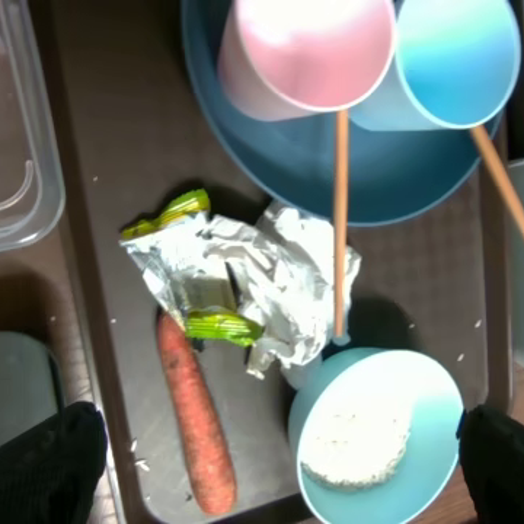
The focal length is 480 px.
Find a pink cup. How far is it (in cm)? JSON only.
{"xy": [309, 48], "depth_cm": 22.7}
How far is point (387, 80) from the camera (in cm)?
22.9
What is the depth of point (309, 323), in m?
0.266
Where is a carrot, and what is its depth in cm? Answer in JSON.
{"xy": [211, 473], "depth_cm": 27.7}
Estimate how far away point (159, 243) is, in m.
0.263
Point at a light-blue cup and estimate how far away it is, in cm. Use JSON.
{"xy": [444, 89], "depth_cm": 26.8}
